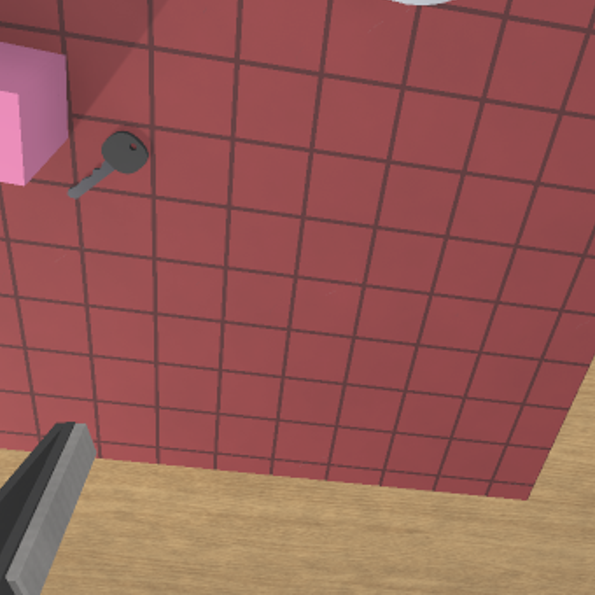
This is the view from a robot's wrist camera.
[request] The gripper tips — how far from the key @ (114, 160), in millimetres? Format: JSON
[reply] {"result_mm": 284}
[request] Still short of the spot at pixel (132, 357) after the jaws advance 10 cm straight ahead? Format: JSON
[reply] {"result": true}
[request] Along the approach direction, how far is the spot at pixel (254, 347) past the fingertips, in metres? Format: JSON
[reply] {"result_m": 0.247}
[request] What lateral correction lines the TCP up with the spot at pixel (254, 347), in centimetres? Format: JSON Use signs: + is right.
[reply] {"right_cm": -7.1}
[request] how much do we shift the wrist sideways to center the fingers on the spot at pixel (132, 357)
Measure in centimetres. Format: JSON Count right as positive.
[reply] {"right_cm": -15.3}
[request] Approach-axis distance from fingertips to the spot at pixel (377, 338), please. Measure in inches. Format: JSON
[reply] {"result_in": 9.7}
